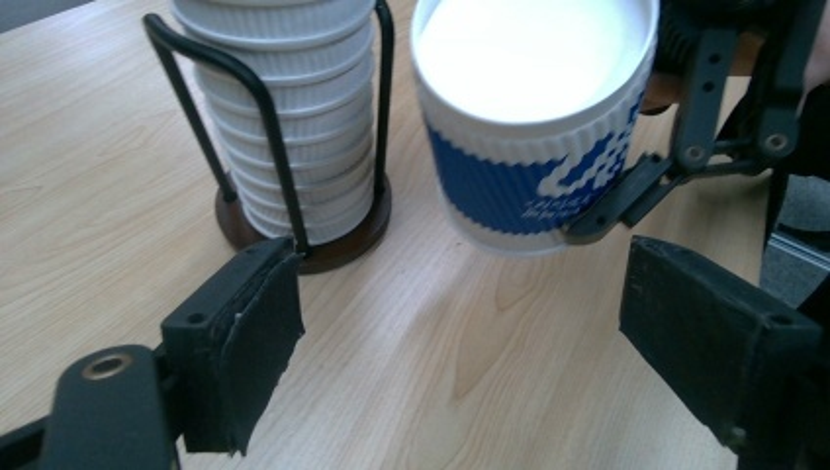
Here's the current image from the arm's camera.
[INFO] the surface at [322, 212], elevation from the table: 0.038 meters
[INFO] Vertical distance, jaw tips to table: 0.120 meters
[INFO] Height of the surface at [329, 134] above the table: 0.088 meters
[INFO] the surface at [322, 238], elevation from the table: 0.017 meters
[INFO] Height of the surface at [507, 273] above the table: 0.000 meters
